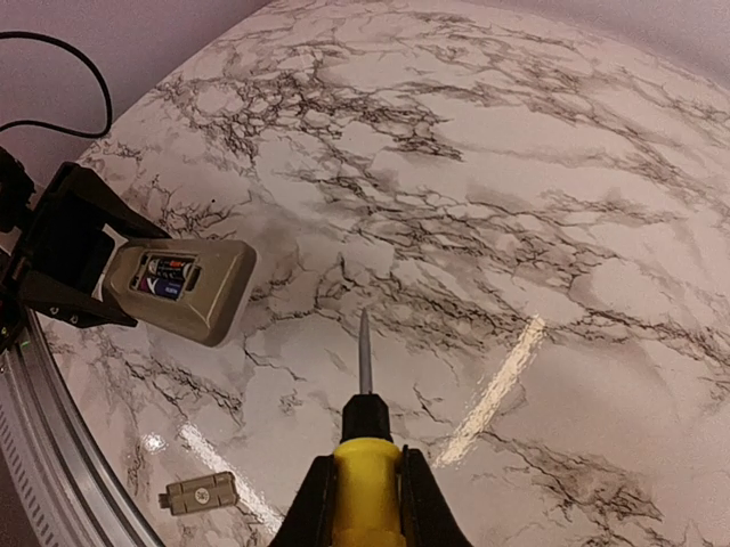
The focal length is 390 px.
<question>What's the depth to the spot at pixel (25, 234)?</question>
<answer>193 millimeters</answer>
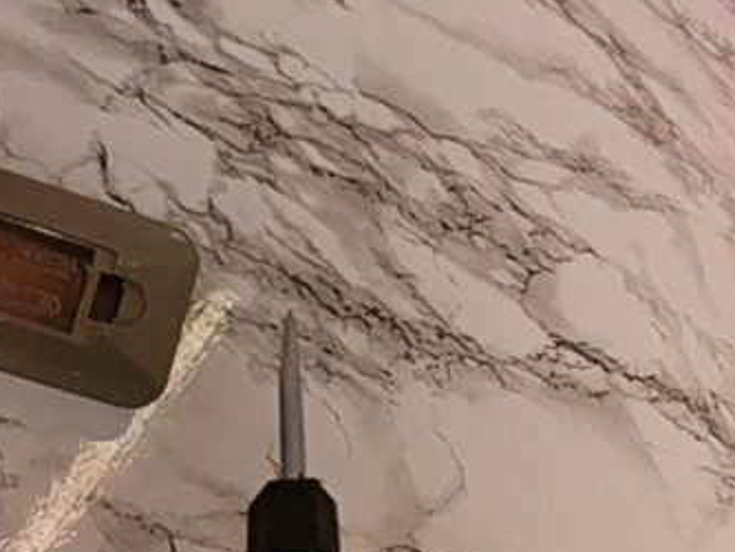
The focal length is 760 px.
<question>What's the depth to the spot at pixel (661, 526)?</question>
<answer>282 millimeters</answer>
